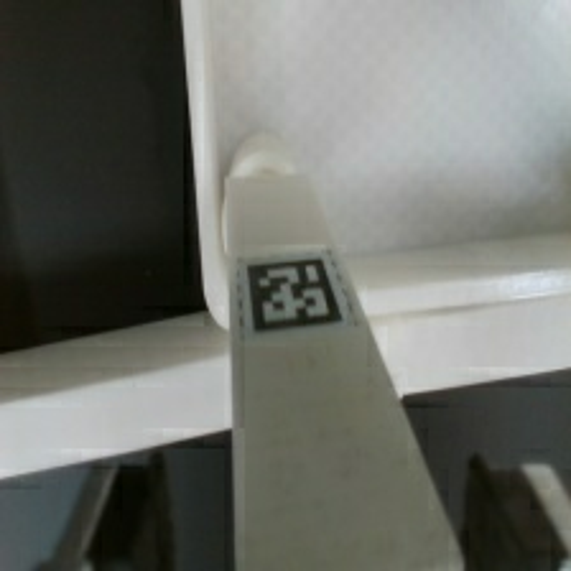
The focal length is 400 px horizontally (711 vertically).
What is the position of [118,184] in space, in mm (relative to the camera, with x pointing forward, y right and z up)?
(181, -77, 24)

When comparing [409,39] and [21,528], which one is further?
[21,528]

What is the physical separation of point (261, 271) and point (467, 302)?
10.6 centimetres

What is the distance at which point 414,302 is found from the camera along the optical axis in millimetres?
170

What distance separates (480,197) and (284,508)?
161mm

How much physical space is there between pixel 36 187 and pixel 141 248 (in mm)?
46

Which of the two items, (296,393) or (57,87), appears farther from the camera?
(57,87)

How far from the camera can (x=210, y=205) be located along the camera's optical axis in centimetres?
16.0

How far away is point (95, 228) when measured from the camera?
18.5 cm

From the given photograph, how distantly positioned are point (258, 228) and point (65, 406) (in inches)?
4.20

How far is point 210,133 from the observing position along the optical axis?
159mm

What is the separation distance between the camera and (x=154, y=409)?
0.173m

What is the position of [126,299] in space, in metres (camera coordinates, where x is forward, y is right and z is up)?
(0.193, -0.078, -0.005)

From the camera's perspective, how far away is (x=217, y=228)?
162 mm

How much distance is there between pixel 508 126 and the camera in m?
0.183

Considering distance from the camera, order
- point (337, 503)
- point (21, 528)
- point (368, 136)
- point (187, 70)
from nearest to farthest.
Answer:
point (337, 503) → point (187, 70) → point (368, 136) → point (21, 528)

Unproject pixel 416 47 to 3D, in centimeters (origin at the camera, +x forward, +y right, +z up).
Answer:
(17.4, 5.5, 5.7)

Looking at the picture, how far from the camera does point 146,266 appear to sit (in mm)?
190

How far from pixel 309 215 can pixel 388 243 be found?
79 millimetres

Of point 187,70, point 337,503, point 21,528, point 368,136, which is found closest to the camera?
point 337,503

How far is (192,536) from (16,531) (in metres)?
0.094

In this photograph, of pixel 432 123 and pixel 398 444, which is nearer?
pixel 398 444

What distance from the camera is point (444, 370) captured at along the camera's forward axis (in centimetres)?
17.7
